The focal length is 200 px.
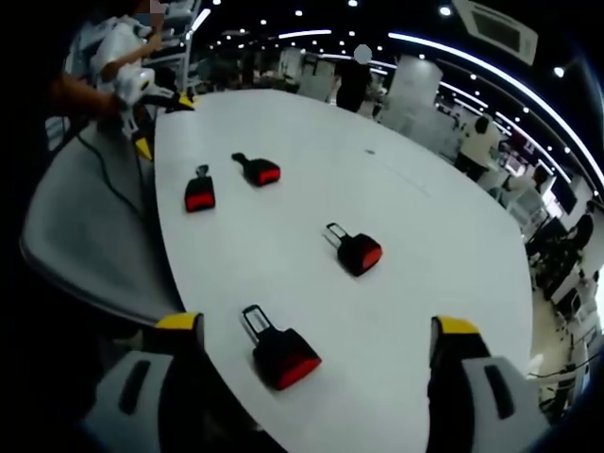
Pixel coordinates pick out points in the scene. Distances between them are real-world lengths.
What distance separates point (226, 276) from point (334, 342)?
0.142 m

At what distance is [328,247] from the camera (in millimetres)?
281

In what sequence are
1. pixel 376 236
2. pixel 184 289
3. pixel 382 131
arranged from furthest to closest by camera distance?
pixel 382 131, pixel 376 236, pixel 184 289

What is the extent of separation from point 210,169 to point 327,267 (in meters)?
0.315

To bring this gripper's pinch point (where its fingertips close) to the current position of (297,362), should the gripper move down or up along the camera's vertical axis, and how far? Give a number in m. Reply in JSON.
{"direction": "down", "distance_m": 0.051}

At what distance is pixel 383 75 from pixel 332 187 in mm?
5546

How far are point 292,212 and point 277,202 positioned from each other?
0.034 m

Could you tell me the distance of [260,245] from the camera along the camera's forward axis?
0.857 feet

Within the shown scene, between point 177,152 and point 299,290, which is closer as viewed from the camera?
point 299,290

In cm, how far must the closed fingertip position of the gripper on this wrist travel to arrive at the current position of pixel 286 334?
6.0

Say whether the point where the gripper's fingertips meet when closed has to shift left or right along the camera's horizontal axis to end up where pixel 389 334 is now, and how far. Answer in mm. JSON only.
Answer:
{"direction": "right", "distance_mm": 91}

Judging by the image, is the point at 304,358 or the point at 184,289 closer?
the point at 304,358

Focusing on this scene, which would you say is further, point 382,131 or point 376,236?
point 382,131

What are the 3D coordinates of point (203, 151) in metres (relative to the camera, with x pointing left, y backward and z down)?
(0.269, -0.432, -0.206)

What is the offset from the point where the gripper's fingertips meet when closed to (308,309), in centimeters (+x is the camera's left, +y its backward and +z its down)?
(0.5, -8.6, 2.4)

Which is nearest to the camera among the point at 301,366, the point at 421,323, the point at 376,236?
the point at 301,366

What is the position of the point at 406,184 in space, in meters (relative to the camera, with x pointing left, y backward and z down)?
(-0.268, -0.494, -0.131)

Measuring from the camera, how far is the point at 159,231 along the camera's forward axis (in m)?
0.253

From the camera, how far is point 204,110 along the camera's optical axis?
0.759m

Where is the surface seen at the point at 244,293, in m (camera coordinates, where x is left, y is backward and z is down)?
(0.072, -0.209, 0.069)

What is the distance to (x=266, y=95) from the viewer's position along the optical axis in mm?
1232

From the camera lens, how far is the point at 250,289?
0.214m

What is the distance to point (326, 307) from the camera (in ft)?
0.711

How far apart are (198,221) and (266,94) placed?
146.9 cm

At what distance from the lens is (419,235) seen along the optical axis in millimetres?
343

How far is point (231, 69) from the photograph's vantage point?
341.1cm

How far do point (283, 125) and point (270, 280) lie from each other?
0.640 m
